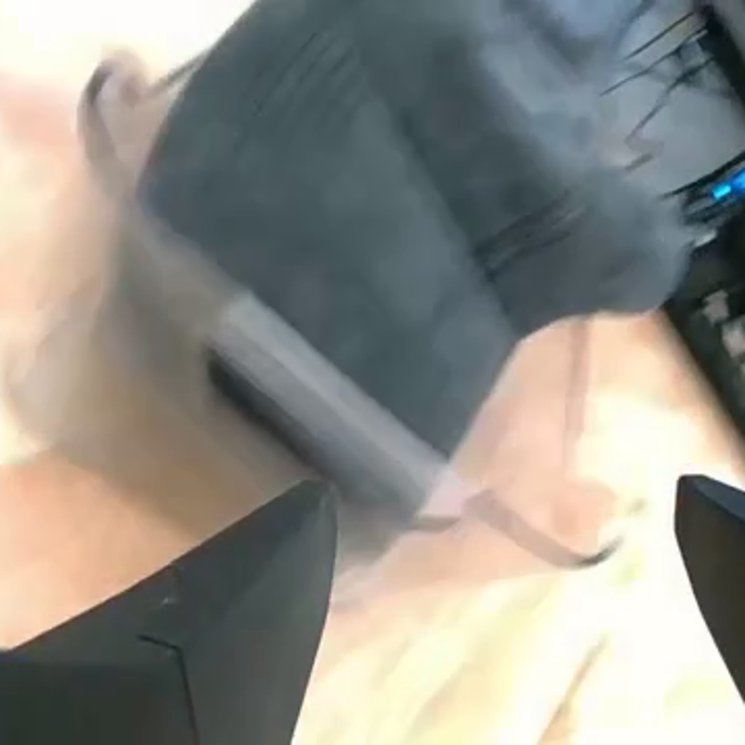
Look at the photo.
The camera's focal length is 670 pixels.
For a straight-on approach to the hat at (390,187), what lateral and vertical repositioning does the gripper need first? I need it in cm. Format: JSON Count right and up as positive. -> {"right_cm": -2.4, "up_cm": 4.2}
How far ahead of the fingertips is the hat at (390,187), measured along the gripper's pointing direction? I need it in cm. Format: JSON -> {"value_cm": 9.6}
